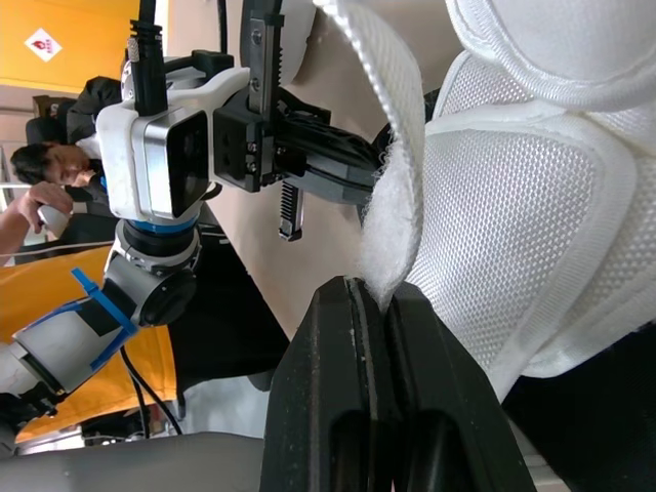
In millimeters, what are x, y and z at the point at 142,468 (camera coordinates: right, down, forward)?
(-134, 156, 285)

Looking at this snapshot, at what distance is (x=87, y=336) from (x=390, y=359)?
337mm

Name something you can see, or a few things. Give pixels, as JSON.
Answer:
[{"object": "white strap", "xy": [396, 183]}, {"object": "person", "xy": [52, 163]}]

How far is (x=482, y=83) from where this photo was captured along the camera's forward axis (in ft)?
0.474

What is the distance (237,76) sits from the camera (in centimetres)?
20.7

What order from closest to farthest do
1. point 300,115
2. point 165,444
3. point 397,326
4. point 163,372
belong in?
point 397,326
point 300,115
point 165,444
point 163,372

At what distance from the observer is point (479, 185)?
4.91 inches

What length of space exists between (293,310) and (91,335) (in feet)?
0.551

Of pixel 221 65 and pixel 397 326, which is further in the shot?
pixel 221 65

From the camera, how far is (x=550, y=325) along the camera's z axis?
0.111 meters

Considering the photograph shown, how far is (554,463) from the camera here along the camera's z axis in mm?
150

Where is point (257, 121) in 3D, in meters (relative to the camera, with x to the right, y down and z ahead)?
(-0.034, -0.060, 0.187)

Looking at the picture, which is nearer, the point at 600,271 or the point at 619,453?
the point at 600,271

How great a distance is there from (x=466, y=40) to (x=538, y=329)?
9.6 centimetres

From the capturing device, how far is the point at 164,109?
0.554 feet

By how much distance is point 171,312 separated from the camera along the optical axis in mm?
357

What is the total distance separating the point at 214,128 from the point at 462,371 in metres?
0.173

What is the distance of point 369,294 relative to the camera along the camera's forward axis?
0.077m
